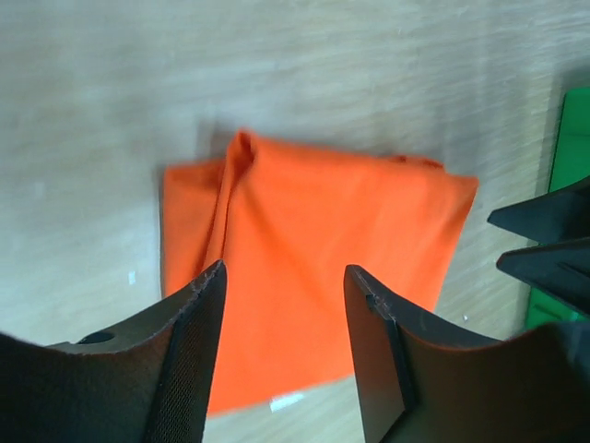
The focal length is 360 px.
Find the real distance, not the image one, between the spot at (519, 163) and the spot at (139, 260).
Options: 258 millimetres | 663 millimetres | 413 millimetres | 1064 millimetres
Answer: 413 millimetres
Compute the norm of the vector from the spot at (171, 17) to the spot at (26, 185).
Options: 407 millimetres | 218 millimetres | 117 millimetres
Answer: 117 millimetres
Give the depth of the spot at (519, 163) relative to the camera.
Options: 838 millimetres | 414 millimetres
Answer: 414 millimetres
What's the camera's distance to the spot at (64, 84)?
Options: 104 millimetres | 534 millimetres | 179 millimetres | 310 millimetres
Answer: 179 millimetres
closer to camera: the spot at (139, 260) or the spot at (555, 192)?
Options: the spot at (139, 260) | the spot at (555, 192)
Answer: the spot at (139, 260)
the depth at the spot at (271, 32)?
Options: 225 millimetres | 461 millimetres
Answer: 225 millimetres
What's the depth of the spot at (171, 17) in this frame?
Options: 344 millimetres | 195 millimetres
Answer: 195 millimetres
